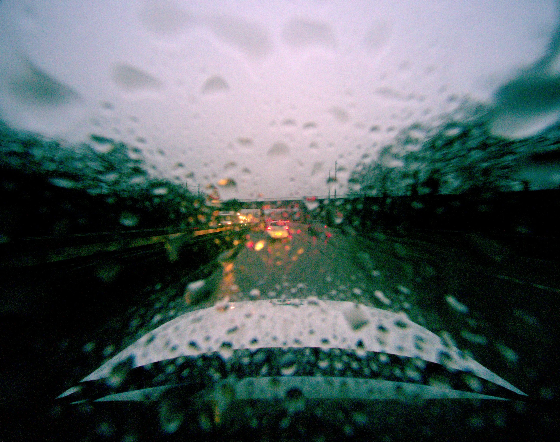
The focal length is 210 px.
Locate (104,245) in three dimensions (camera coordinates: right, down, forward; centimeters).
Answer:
(-368, 51, 429)

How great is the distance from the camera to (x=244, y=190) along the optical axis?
12.5 meters

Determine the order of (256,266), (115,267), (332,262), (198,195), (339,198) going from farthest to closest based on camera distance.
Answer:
(339,198)
(198,195)
(332,262)
(256,266)
(115,267)

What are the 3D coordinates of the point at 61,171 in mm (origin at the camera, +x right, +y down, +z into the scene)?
(-20503, -4425, 19347)

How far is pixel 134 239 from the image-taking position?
544 centimetres

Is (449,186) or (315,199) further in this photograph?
(315,199)

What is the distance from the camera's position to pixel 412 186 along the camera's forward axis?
28.2 m

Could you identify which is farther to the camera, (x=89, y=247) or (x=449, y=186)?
(x=449, y=186)

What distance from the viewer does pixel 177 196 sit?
1161 cm

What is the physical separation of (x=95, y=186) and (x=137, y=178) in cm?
461

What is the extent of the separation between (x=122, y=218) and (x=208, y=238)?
23.2 metres

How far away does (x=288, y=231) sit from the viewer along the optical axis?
14751 mm

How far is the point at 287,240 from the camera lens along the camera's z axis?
14.7 metres

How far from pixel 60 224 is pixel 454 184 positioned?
3291 centimetres

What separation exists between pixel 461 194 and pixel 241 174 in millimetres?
12703

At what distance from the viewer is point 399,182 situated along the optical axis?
2474 centimetres

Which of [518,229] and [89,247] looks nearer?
[89,247]

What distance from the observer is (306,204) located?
52296mm

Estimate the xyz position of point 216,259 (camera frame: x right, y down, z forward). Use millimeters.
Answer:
(-2545, 1475, 7943)

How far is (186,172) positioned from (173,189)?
1190 mm

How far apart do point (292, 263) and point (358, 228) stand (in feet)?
79.6

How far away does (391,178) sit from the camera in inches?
1059

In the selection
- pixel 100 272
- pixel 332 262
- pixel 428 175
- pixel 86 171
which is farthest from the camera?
pixel 86 171
